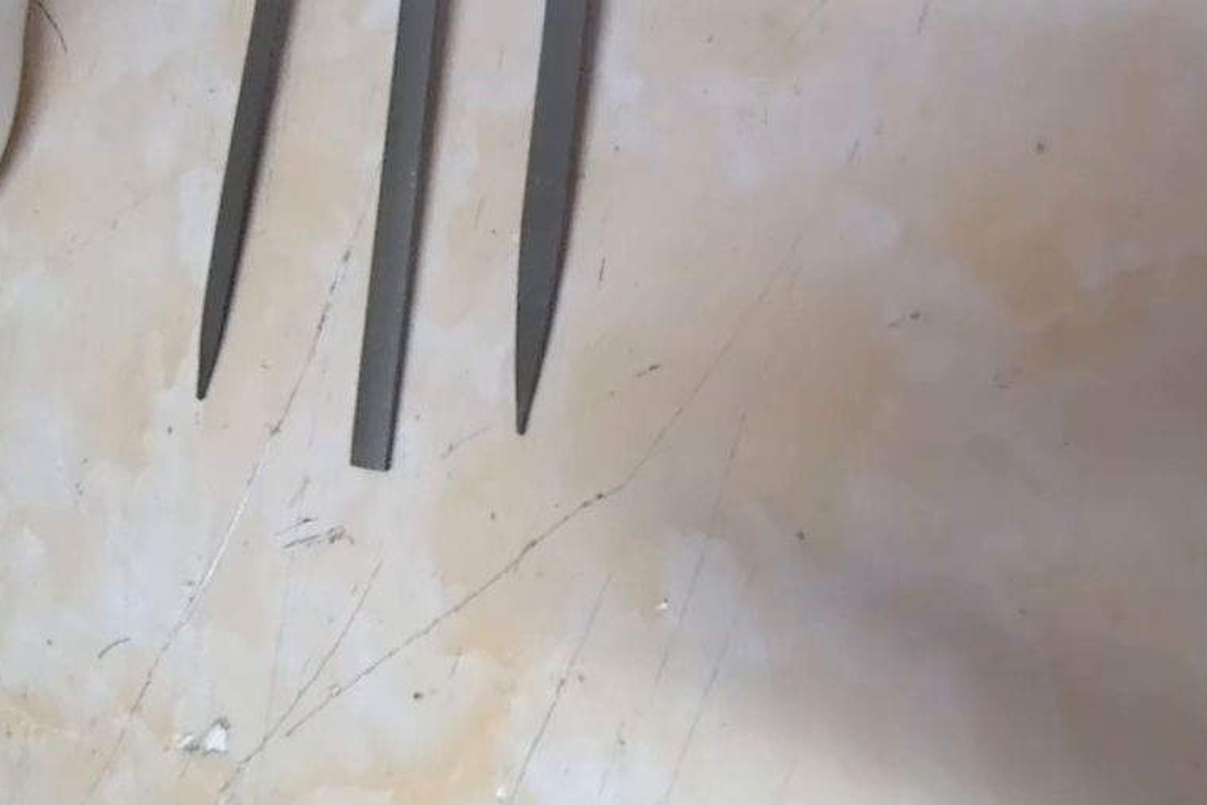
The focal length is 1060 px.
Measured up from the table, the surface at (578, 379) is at 0.0 centimeters.
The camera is 14.1 centimeters above the table.
